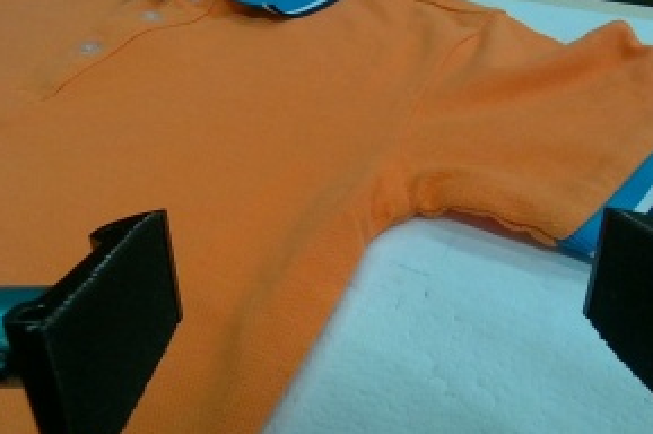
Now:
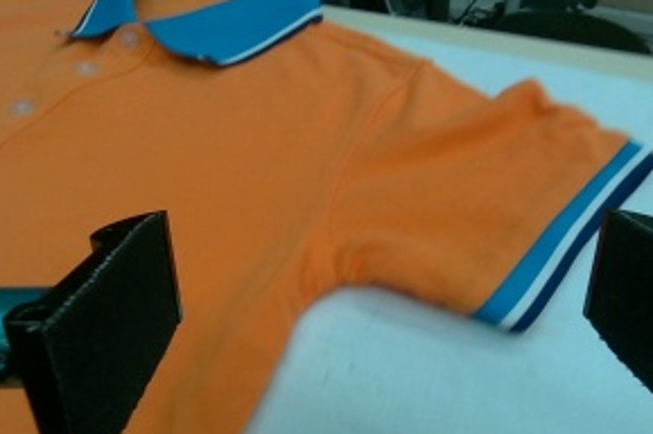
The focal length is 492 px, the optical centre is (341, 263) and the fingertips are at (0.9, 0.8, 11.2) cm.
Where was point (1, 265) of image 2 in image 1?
[66, 187]
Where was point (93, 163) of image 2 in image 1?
[157, 100]
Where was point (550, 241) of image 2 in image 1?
[648, 175]
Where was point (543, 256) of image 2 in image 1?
[641, 189]
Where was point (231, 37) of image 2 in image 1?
out of view
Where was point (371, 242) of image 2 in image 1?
[448, 170]
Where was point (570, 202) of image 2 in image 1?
out of view
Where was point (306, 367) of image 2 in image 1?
[377, 290]
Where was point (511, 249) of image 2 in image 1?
[604, 182]
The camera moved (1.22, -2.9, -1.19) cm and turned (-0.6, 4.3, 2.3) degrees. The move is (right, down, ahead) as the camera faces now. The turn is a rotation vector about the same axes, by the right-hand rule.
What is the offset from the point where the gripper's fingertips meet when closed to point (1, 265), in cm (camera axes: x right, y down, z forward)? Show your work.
Same point in image 1: (66, 187)
Lens distortion: small
Corrected for the turn = (66, 187) rotated by (0.6, -4.3, -2.3) degrees = (12, 190)
Shift in y = 190 - 265 = -75 px
Pixels from centre = 190 - 263 = -73 px
Depth = (focal length * move down - pixels from centre * move ahead) / shift = (492 * (-2.9) - (-73) * (-1.19)) / (-75) = (-1426.8 - 86.87) / (-75) = -1513.67 / (-75) = 20.2 cm
Right of the camera ≈ -14.1 cm
Down from the camera ≈ 0.1 cm
Offset = (right, down, depth) - fingertips = (-14.1, 0.1, 20.2) - (0.9, 0.8, 11.2) = (-15.0, -0.7, 9.0) cm
Between the fingers? no
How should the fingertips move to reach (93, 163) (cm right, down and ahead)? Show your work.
Same point in image 1: (157, 100)
Lens distortion: small
Corrected for the turn = (157, 100) rotated by (0.6, -4.3, -2.3) degrees = (106, 97)
Shift in y = 97 - 163 = -66 px
Pixels from centre = 97 - 263 = -166 px
Depth = (focal length * move down - pixels from centre * move ahead) / shift = (492 * (-2.9) - (-166) * (-1.19)) / (-66) = (-1426.8 - 197.54) / (-66) = -1624.34 / (-66) = 24.6 cm
Right of the camera = (x - centre x) * depth / focal length = (93 - 341) * 24.6 / 492 = -12.4 cm
Down from the camera = (y - centre y) * depth / focal length = (163 - 263) * 24.6 / 492 = -5.0 cm
Offset = (right, down, depth) - fingertips = (-12.4, -5.0, 24.6) - (0.9, 0.8, 11.2) = (-13.3, -5.8, 13.4) cm
Between the fingers? no
